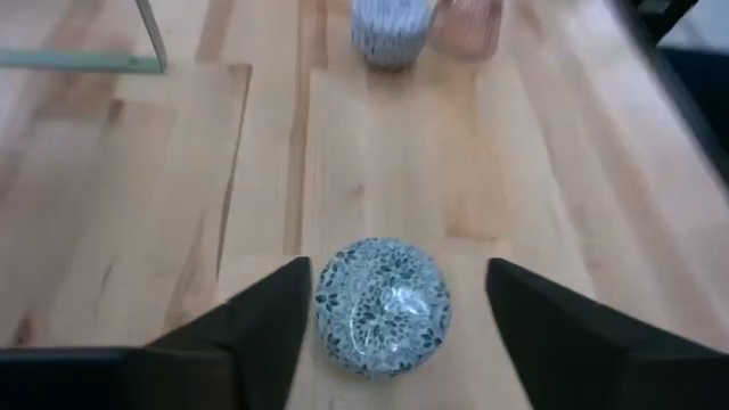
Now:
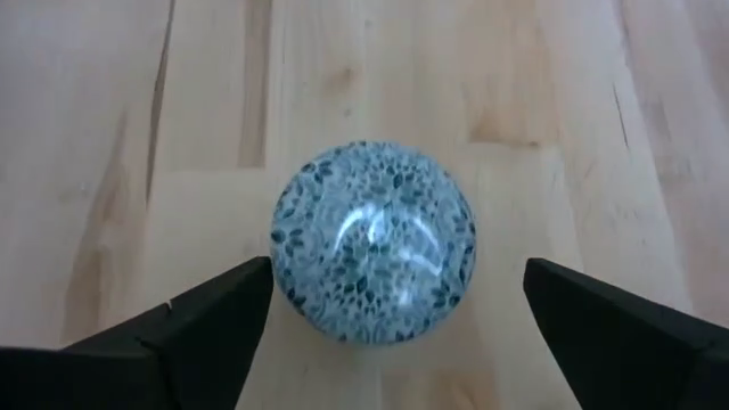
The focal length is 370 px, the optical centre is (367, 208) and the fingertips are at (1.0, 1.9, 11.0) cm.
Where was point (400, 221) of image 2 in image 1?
[400, 289]
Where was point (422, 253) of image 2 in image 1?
[415, 310]
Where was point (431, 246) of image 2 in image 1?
[420, 306]
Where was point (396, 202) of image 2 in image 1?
[398, 276]
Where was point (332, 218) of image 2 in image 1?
[356, 286]
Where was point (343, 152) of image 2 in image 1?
[362, 244]
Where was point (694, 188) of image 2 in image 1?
[610, 270]
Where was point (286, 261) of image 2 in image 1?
[327, 314]
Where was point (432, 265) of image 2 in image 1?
[422, 318]
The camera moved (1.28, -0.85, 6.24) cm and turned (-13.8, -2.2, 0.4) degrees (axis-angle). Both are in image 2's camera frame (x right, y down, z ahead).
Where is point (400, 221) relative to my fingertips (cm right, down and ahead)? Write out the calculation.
Same point in image 1: (400, 289)
Lens distortion: small
With the camera's turn undone = (400, 289) rotated by (13.8, 2.2, -0.4) degrees = (414, 198)
Disparity in y = 198 - 221 = -23 px
Pixels from centre = 198 - 208 = -10 px
Depth = (focal length * move down - pixels from centre * move ahead) / disparity = (370 * (-0.85) - (-10) * 6.24) / (-23) = (-314.5 - (-62.4)) / (-23) = -252.1 / (-23) = 11.0 cm
Right of the camera = (x - centre x) * depth / focal length = (400 - 367) * 11.0 / 370 = 1.0 cm
Down from the camera = (y - centre y) * depth / focal length = (221 - 208) * 11.0 / 370 = 0.4 cm
Offset = (right, down, depth) - fingertips = (1.0, 0.4, 11.0) - (1.0, 1.9, 11.0) = (0.0, -1.5, 0.0) cm
Between the fingers? maybe
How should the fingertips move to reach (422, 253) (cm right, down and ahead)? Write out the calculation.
Same point in image 1: (415, 310)
Lens distortion: small
With the camera's turn undone = (415, 310) rotated by (13.8, 2.2, -0.4) degrees = (428, 218)
Disparity in y = 218 - 253 = -35 px
Pixels from centre = 218 - 208 = 10 px
Depth = (focal length * move down - pixels from centre * move ahead) / disparity = (370 * (-0.85) - 10 * 6.24) / (-35) = (-314.5 - 62.4) / (-35) = -376.9 / (-35) = 10.8 cm
Right of the camera = (x - centre x) * depth / focal length = (422 - 367) * 10.8 / 370 = 1.6 cm
Down from the camera = (y - centre y) * depth / focal length = (253 - 208) * 10.8 / 370 = 1.3 cm
Offset = (right, down, depth) - fingertips = (1.6, 1.3, 10.8) - (1.0, 1.9, 11.0) = (0.6, -0.6, -0.2) cm
Between the fingers? yes
